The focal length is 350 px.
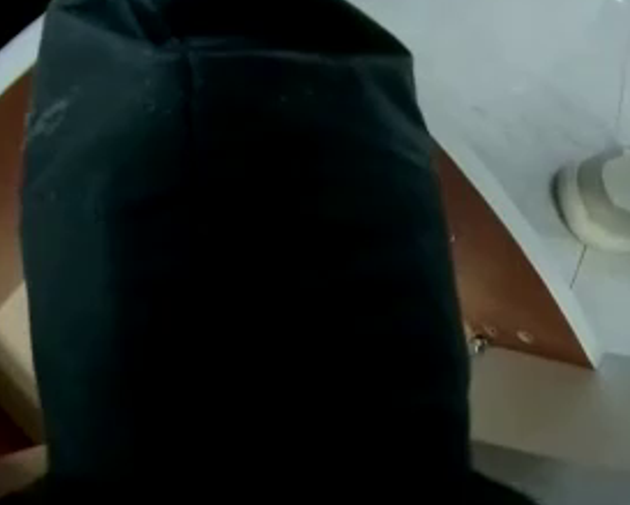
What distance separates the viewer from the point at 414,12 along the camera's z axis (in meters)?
0.418

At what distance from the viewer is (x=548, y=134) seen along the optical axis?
1.291ft

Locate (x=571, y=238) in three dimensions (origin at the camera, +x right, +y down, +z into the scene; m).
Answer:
(0.292, -0.016, 0.367)

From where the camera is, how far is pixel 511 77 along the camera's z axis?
16.07 inches

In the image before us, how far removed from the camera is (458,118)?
386 millimetres

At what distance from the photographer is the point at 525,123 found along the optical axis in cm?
39.4

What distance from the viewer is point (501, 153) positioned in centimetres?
38.2

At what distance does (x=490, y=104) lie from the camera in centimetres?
39.6

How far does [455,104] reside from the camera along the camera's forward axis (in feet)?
1.280

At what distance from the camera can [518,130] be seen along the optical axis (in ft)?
1.283
